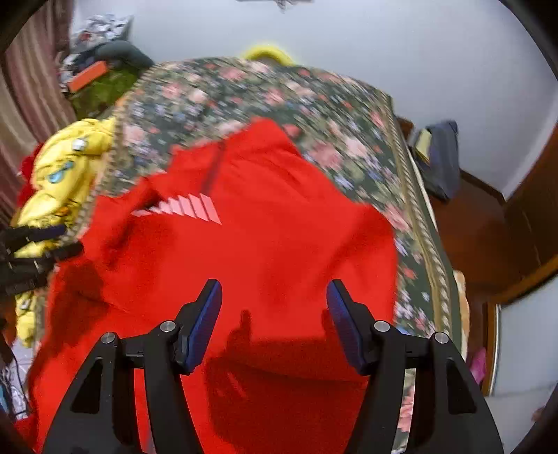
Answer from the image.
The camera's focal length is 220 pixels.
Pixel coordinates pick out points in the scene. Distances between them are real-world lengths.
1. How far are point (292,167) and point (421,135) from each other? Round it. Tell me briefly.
Straight-line distance, point (292,167) to point (421,135): 119 cm.
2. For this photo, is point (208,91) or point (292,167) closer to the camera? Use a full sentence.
Out of point (208,91) and point (292,167), closest to the camera is point (292,167).
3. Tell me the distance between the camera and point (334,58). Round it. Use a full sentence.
The image puts point (334,58) at a depth of 86 cm.
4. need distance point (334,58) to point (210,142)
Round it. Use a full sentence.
The 3D distance between point (334,58) and point (210,142) comes to 103 cm.
